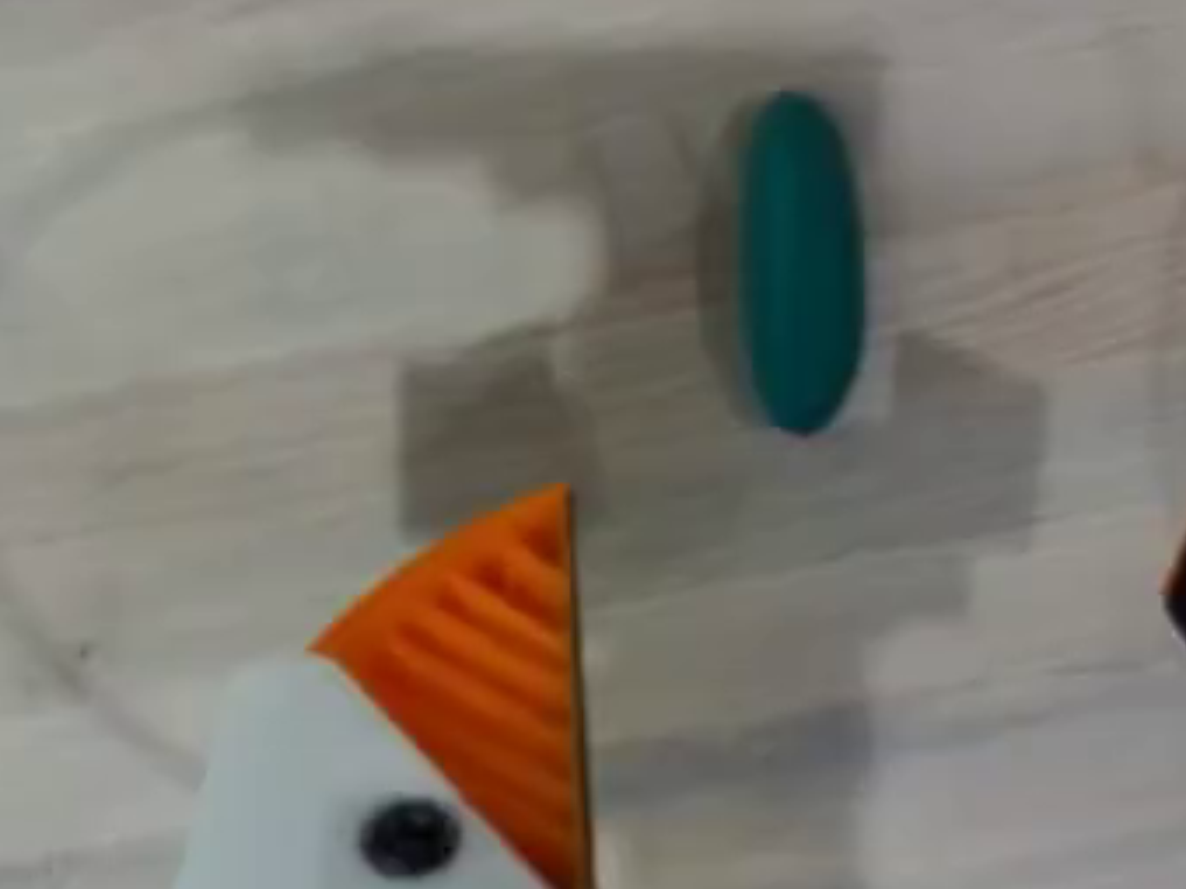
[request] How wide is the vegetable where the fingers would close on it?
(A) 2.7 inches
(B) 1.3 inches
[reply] B
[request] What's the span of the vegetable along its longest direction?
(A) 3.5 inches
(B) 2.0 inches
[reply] A
